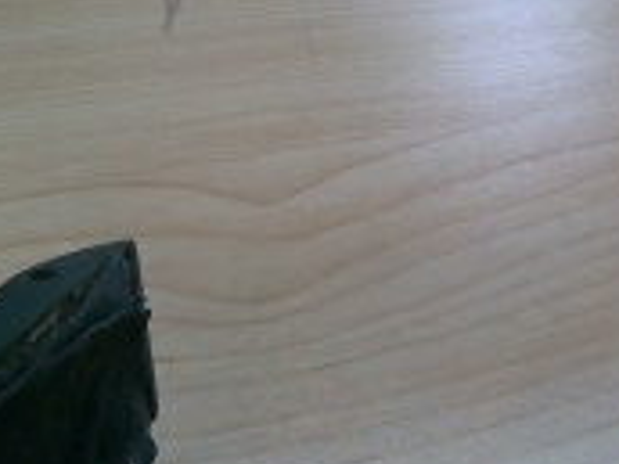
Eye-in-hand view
- Compute the depth of the table at (502,149) in camera coordinates.
A: 22.4 centimeters
B: 15.9 centimeters
- B
- depth check: the surface at (235,214) vs the surface at (606,30), which is farther
A: the surface at (235,214)
B: the surface at (606,30)
- B
- How far away from the viewer does the surface at (595,196) sit?
A: 54.5 centimeters
B: 14.7 centimeters
C: 7.7 centimeters
D: 28.4 centimeters
- B
- How far is the surface at (422,178) to the table at (502,149)?
- 1.8 centimeters
- How far off is the surface at (422,178) from whoever took this picture?
A: 32.0 centimeters
B: 7.6 centimeters
C: 65.5 centimeters
D: 15.6 centimeters
- D
- I need to know: is the surface at (156,192) over 10 centimeters from the camera?
A: Yes
B: No
- A
- distance camera the surface at (246,152)
A: 29.4 centimeters
B: 16.6 centimeters
- B
- I need to know if the surface at (484,160) is closer than 30 centimeters to the camera.
A: Yes
B: No
- A
